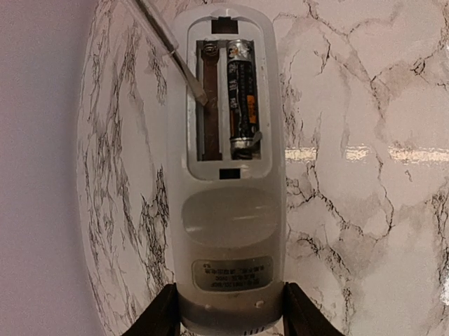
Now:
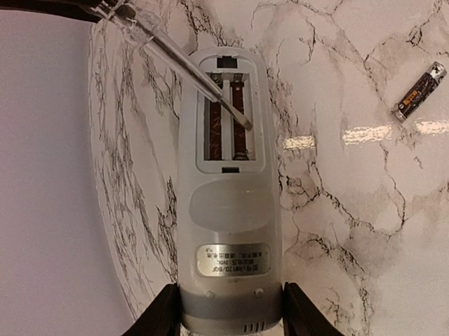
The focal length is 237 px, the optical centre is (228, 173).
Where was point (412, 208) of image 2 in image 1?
[399, 216]
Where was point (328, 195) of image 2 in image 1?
[323, 198]
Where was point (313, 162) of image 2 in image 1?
[313, 166]
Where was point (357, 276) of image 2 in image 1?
[342, 276]
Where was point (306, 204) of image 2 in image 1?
[301, 205]
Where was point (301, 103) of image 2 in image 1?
[308, 110]
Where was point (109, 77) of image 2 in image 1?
[108, 59]
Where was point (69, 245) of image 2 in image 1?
[41, 226]
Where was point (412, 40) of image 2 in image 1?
[415, 69]
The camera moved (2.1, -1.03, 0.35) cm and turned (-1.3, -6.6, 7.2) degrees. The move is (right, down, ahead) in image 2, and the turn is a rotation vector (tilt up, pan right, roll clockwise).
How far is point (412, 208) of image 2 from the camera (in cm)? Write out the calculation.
In image 1: (399, 216)
Lens distortion: too large to triangulate
Depth ≈ 11.1 cm
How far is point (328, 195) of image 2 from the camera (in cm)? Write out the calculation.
In image 1: (323, 198)
Lens distortion: too large to triangulate
Depth ≈ 14.9 cm
